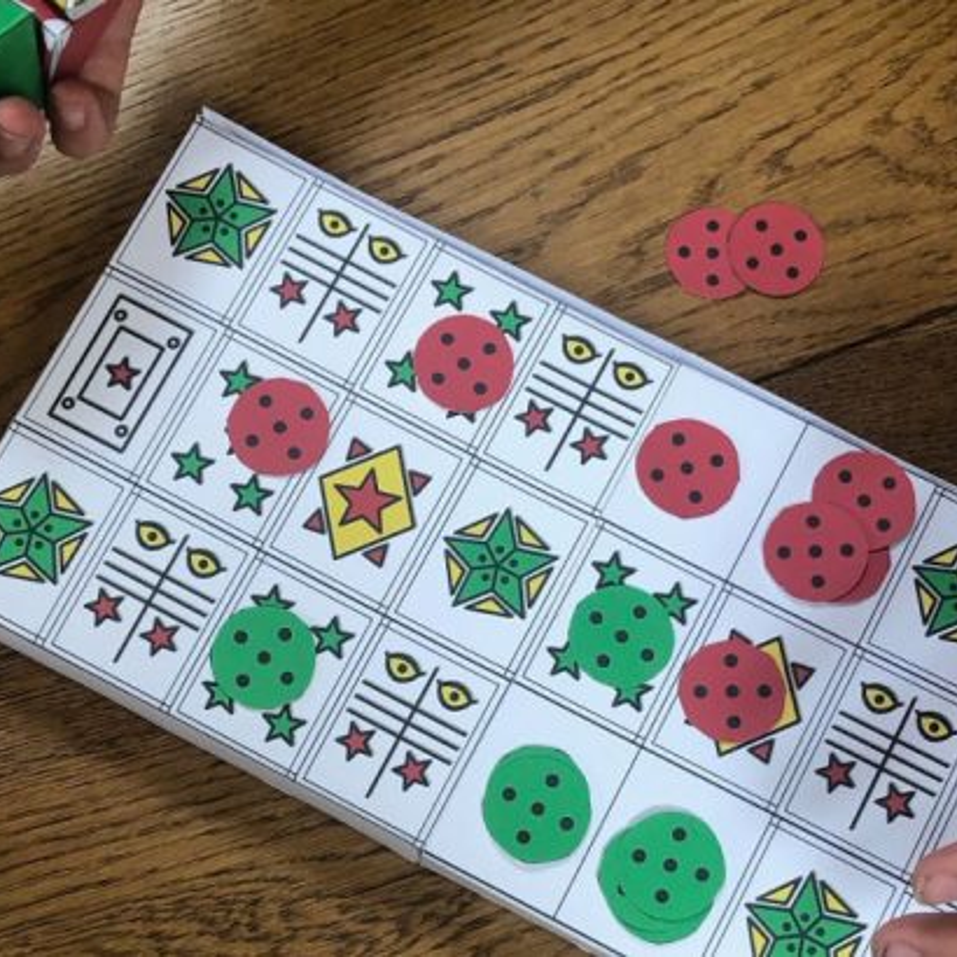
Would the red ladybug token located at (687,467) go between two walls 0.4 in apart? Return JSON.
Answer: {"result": false}
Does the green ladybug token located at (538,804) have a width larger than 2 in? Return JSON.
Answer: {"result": false}
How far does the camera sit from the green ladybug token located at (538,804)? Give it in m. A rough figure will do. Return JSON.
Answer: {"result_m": 0.63}
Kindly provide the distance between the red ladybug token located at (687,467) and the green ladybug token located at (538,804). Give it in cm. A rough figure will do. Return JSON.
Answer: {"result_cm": 9}
